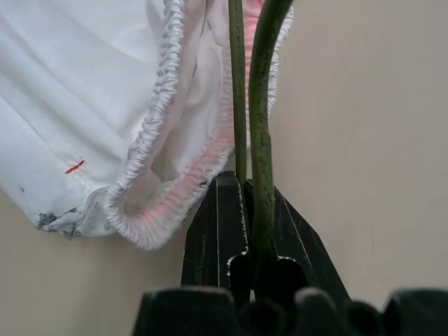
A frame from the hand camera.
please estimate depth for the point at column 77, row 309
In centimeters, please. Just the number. 11.0
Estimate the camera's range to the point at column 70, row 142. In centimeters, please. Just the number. 11.9
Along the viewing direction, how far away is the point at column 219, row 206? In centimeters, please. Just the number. 7.0
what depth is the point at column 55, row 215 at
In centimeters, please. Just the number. 11.4
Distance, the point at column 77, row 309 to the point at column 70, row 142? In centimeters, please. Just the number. 6.9
